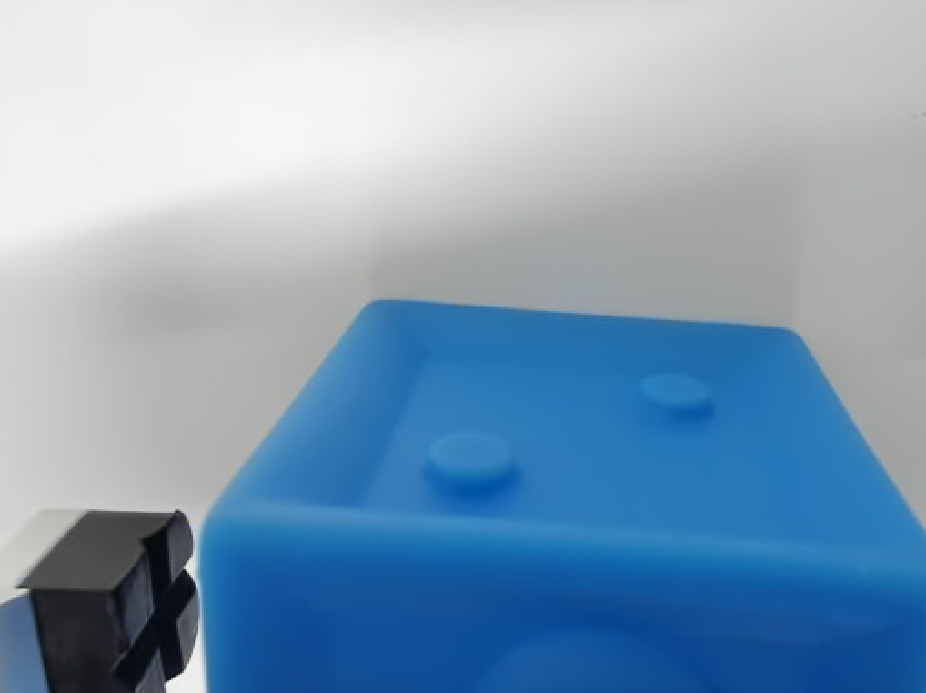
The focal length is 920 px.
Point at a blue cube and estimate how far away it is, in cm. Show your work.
Pixel: (513, 522)
Endpoints: (210, 517), (912, 517)
Size in pixels = 912 - 210 = 702 px
Real size ≈ 5.4 cm
Distance from the camera = focal length × real size / size in pixels = 920 × 5.4 / 702 = 7.1 cm
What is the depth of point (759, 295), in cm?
11.4
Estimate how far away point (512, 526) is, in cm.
6.8
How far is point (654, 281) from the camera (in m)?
0.11
